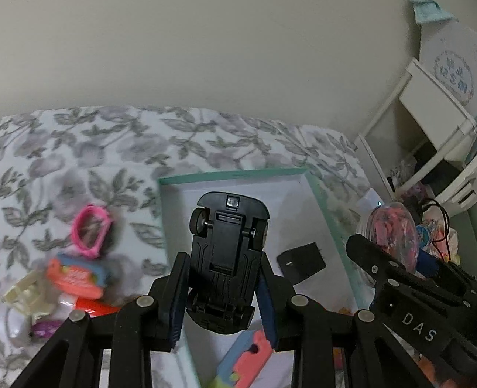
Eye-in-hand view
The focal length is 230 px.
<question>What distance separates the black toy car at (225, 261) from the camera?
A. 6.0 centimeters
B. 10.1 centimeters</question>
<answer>B</answer>
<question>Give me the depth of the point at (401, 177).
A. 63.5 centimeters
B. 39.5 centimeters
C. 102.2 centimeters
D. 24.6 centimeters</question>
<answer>A</answer>
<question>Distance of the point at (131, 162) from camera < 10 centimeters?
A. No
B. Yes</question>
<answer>A</answer>
